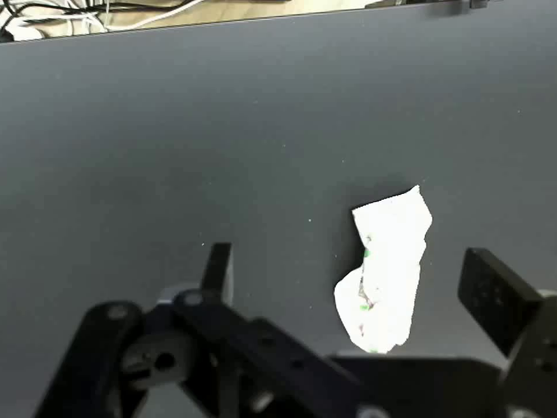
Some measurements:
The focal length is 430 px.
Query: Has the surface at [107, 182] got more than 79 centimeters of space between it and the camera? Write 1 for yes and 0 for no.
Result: 0
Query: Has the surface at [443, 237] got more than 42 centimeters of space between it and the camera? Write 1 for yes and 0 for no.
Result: 1
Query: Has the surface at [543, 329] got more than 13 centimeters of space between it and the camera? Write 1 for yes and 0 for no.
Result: 0
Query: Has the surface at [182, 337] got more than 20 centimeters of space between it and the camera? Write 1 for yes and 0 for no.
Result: 0
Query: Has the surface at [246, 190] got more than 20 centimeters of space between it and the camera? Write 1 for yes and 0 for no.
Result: 1
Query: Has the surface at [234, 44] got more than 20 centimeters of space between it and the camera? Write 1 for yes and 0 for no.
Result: 1
